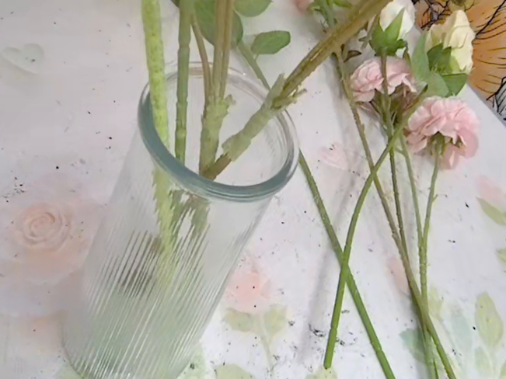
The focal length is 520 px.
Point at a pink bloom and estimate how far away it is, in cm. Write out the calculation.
Pixel: (441, 117)
Endpoints: (406, 132), (478, 132)
Size in pixels = 478 − 406 = 72 px
True size ≈ 7.2 cm
Distance from the camera = focal length × true size ÷ size in pixels = 520 × 7.2 ÷ 72 = 52.0 cm
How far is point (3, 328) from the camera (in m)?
0.325
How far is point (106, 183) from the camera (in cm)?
41.0
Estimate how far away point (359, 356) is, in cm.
41.0
